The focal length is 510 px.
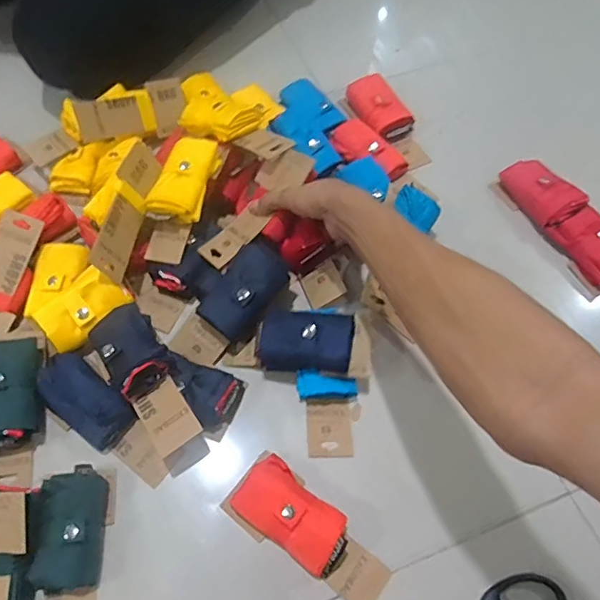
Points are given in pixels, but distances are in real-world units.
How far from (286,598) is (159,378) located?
228mm

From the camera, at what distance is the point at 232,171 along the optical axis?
0.628 metres

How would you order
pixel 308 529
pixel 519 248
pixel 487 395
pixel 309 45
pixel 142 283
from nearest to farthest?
pixel 487 395 < pixel 308 529 < pixel 142 283 < pixel 519 248 < pixel 309 45

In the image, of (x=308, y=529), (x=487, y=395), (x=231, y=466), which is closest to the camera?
(x=487, y=395)

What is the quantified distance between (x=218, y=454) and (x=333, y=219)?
257 mm

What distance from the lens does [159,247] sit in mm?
563

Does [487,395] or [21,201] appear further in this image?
[21,201]

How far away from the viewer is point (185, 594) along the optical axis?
0.449 meters

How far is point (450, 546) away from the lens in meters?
0.479

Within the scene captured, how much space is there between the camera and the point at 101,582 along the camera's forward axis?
444mm

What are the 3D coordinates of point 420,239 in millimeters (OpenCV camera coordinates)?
(92, -47, 403)

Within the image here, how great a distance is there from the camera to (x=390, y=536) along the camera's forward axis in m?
0.480

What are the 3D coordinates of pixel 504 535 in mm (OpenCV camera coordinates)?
(190, 221, 492)

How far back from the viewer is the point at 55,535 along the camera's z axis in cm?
42.9

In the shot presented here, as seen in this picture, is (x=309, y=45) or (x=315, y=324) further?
(x=309, y=45)

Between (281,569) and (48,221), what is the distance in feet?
1.488

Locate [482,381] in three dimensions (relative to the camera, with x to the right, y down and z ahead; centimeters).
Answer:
(11.0, 4.9, 31.7)

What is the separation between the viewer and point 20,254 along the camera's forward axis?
0.549 metres

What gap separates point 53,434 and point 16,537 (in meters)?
0.109

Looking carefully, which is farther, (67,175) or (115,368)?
(67,175)

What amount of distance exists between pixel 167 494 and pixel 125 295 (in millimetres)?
205

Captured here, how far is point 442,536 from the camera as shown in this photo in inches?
18.97

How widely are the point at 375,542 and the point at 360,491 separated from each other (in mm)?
46
